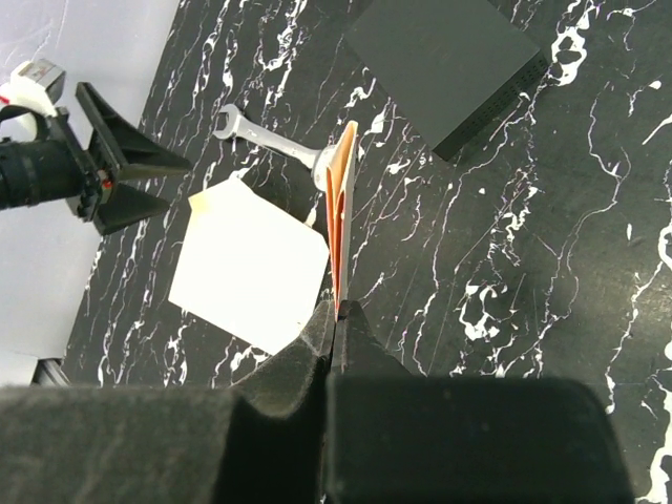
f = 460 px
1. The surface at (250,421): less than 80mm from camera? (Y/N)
Y
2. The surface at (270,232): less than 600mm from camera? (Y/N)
Y
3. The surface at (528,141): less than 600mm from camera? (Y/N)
Y
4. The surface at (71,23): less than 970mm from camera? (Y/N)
Y
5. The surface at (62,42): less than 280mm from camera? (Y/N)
N
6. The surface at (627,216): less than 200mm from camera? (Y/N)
N
